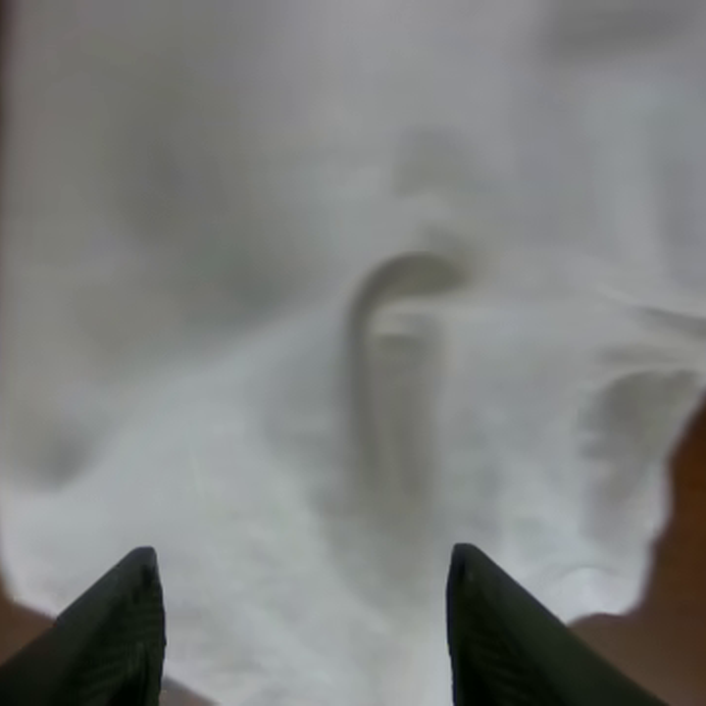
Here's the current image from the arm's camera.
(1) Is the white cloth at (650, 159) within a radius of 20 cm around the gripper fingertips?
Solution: yes
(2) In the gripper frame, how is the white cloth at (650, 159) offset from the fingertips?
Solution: right: 7.6 cm, up: 4.9 cm, forward: 7.5 cm
